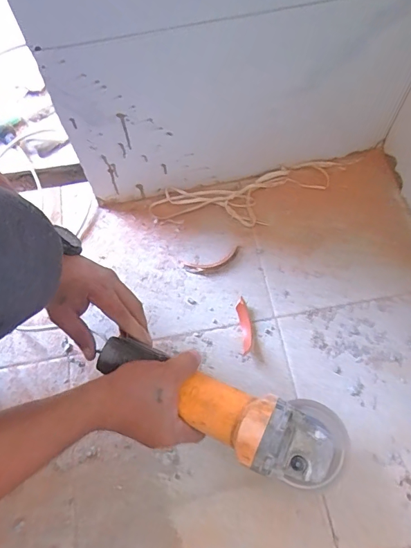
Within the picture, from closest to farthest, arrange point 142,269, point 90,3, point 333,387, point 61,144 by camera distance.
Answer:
point 90,3 → point 333,387 → point 142,269 → point 61,144

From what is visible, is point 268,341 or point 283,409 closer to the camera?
point 283,409

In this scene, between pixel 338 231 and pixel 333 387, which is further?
pixel 338 231

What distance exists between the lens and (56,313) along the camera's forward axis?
0.457 meters

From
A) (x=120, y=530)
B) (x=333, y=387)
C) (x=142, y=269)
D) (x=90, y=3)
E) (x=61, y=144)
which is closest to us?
(x=90, y=3)

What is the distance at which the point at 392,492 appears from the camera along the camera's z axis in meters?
0.505

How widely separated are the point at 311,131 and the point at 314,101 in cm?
5.6

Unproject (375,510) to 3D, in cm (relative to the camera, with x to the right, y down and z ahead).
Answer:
(20.4, 28.4, 49.6)

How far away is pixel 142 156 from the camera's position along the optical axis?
2.007 ft

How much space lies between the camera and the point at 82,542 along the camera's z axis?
0.490 meters

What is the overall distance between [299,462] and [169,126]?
0.443m

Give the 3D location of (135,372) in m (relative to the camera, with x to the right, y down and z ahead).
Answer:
(-0.068, 0.096, 0.403)

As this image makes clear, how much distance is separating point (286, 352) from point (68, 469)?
323mm

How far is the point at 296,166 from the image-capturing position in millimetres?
707

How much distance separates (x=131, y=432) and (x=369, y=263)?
44.0 cm

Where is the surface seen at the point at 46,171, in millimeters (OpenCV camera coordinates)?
(-277, -179, 719)

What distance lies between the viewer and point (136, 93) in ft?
1.675

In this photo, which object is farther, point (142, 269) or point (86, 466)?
point (142, 269)

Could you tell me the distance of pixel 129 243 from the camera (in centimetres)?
66.2

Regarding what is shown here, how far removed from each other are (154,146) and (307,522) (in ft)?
1.736

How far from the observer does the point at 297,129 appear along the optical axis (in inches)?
25.35

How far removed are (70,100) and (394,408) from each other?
0.567 metres

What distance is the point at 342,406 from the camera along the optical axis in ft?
1.796
